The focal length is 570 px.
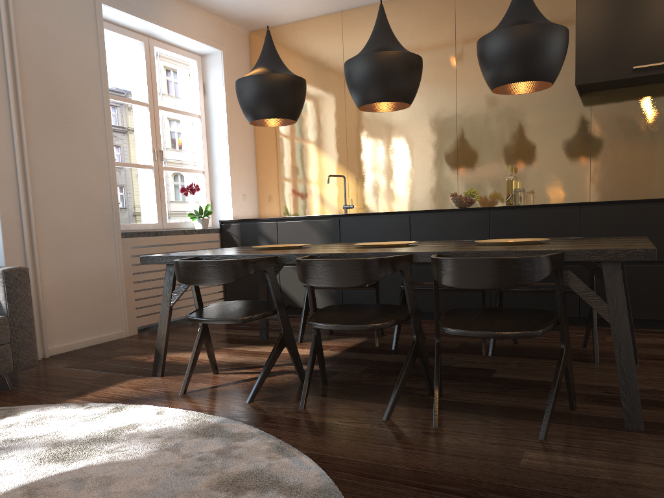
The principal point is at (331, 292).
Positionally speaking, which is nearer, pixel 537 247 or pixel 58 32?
pixel 537 247

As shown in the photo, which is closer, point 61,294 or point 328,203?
point 61,294

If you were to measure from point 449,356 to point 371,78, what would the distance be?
1.63 metres

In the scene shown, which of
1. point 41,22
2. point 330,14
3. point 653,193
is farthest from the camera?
point 330,14

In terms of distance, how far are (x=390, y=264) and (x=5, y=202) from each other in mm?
2646

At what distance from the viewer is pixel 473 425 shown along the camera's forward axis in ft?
7.43

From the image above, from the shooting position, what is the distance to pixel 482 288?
2.07 metres

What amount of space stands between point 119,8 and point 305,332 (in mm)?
2837

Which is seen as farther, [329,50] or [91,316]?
[329,50]

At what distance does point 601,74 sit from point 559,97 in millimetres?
574

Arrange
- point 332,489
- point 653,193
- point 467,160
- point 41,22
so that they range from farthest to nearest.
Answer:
1. point 467,160
2. point 653,193
3. point 41,22
4. point 332,489

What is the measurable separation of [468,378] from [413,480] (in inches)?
48.0

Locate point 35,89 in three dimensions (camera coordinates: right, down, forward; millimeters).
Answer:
(-1945, -1334, 3768)

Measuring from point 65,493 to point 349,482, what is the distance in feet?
2.91

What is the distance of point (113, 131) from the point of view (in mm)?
54867

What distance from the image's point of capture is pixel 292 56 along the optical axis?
5.67 metres

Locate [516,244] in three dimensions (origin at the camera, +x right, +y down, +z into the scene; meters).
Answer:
(0.87, -0.23, 2.71)

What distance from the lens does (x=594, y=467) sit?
6.05 feet

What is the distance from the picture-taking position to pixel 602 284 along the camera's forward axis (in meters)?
4.02

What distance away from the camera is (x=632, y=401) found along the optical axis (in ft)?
7.05

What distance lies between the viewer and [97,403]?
2.73m

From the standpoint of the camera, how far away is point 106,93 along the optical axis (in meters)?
4.27

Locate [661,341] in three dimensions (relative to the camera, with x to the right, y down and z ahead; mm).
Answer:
(2050, 307, 3571)
